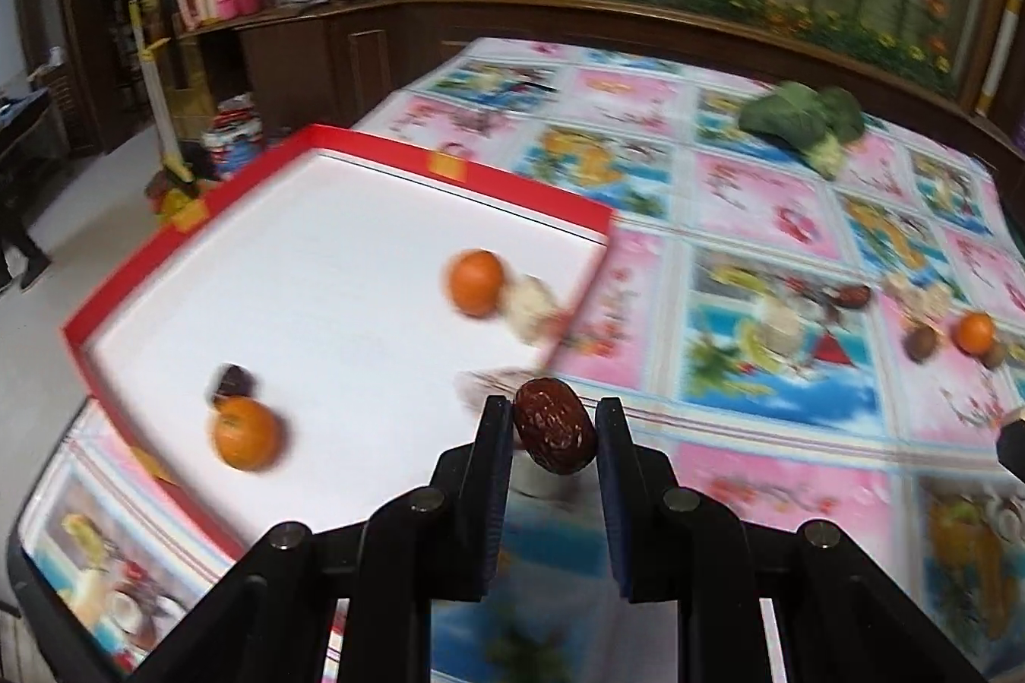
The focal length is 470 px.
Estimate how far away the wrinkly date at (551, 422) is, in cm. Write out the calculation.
Physical size ≈ 2.8 cm
Edges: (528, 381), (577, 470)
Apparent size = sqrt((577 - 528)^2 + (470 - 381)^2) = 102 px
Distance = focal length * physical size / apparent size = 470 * 2.8 / 102 = 12.9 cm
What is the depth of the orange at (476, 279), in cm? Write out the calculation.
Physical size ≈ 3.3 cm
Edges: (476, 250), (476, 317)
Apparent size = 317 - 250 = 67 px
Distance = focal length * physical size / apparent size = 470 * 3.3 / 67 = 23.1 cm
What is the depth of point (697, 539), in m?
0.068
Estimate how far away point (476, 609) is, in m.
0.144
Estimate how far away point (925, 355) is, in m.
0.229
